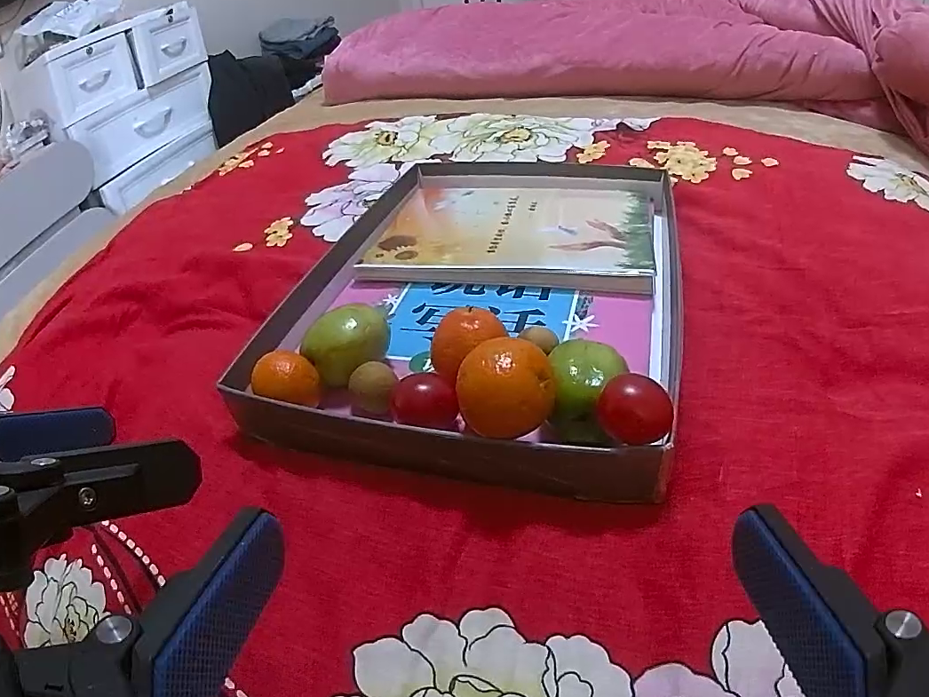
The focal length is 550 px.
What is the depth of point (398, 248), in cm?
38.8
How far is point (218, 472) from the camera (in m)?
0.251
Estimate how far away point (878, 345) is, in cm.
27.2
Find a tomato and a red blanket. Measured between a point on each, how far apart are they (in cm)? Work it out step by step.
Tomato: pixel (633, 406), depth ≈ 20.3 cm
Red blanket: pixel (475, 683), depth ≈ 17.1 cm
Gap in the image plane ≈ 11.6 cm
Depth gap = 20.3 − 17.1 = 3.2 cm
Total distance = √(gap in the image plane² + depth gap²) = √(11.6² + 3.2²) = 12.0 cm
